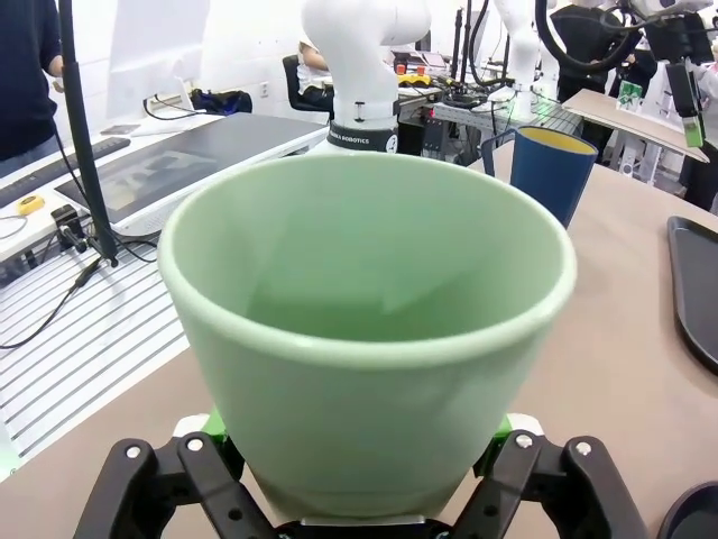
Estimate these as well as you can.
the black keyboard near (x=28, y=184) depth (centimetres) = 73.1
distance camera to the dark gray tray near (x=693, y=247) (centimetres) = 41.6
